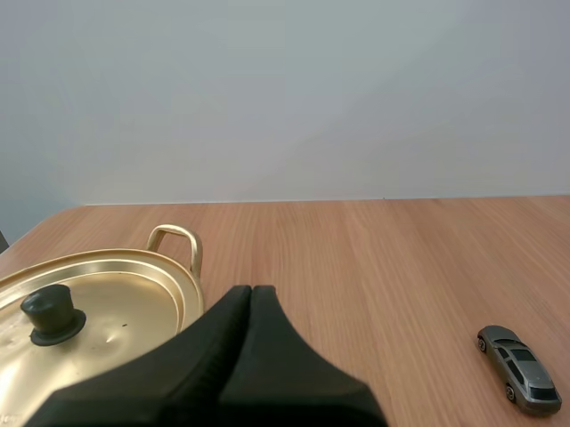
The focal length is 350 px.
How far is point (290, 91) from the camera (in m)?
0.43
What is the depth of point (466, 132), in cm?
45.8
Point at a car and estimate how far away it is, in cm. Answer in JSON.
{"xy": [521, 368], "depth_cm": 23.0}
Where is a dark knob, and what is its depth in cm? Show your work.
Position in the image: (52, 311)
Endpoints: (39, 289), (64, 341)
Size in the image = √((64 − 39)² + (341 − 289)²) = 58 px
Actual size ≈ 3.3 cm
Distance = focal length × actual size / size in the image = 350 × 3.3 / 58 = 19.9 cm
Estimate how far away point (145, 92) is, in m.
0.43
